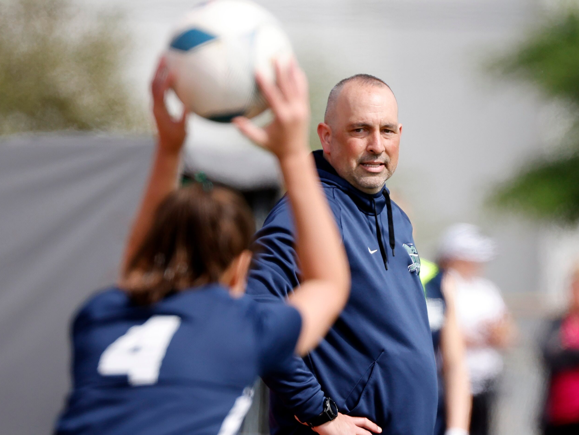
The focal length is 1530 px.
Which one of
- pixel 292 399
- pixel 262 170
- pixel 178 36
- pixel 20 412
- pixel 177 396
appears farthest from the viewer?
pixel 262 170

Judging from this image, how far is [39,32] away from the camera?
28432 mm

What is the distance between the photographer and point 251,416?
605 inches

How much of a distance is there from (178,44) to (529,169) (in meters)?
51.2

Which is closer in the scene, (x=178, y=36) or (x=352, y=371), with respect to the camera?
(x=178, y=36)

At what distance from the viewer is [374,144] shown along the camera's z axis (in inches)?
235

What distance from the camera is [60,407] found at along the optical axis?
11.9 meters

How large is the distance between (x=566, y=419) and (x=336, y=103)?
7244 millimetres

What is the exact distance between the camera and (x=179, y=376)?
3.68 metres

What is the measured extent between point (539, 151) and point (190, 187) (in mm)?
54827

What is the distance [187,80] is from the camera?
4480mm

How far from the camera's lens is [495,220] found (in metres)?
56.8

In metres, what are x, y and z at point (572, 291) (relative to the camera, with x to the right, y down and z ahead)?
(2.49, 0.65, 13.50)

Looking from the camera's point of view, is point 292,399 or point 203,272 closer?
point 203,272

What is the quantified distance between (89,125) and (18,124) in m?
1.56

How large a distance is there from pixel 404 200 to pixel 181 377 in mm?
5726

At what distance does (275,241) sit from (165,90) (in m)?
1.45

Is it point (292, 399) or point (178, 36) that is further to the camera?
point (292, 399)

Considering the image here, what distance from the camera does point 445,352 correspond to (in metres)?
8.54

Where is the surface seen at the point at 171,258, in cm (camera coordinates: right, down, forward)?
(-30, 10, 391)

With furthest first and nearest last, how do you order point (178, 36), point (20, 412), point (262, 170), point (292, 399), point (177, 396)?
1. point (262, 170)
2. point (20, 412)
3. point (292, 399)
4. point (178, 36)
5. point (177, 396)

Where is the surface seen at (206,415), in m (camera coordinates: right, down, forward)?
(-0.20, 0.48, 3.71)

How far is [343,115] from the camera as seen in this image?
612 cm
